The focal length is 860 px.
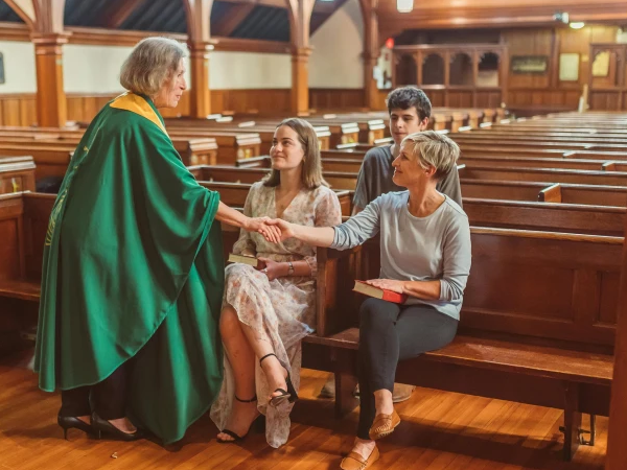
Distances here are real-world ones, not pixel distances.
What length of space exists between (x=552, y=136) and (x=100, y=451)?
5.89 m

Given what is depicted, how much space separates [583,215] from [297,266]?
130 centimetres

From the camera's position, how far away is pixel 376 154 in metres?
3.72

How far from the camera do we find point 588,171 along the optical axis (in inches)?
191

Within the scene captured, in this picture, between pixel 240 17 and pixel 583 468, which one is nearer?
pixel 583 468

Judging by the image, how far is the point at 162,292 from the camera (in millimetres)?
3106

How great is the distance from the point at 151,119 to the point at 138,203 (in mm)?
301

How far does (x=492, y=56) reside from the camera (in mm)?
17404

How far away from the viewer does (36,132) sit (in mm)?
8992

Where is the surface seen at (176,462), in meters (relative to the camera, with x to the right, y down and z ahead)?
(-0.49, 0.80, 3.05)

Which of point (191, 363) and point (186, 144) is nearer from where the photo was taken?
point (191, 363)

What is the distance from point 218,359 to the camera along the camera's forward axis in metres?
3.22

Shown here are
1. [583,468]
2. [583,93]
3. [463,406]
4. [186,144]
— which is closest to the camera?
[583,468]

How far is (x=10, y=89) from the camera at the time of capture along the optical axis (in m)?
13.4

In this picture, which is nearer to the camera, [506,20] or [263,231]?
[263,231]

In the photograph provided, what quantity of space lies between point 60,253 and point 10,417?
32.7 inches

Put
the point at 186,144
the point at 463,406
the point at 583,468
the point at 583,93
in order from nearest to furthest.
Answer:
the point at 583,468, the point at 463,406, the point at 186,144, the point at 583,93

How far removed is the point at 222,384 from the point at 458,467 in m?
0.92

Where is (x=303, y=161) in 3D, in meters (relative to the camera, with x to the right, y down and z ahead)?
(-0.04, -0.29, 3.40)

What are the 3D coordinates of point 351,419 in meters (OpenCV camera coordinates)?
(0.15, 0.74, 3.45)

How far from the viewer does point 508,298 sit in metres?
3.26

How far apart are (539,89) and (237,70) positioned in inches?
239

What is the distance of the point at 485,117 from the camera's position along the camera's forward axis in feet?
46.2
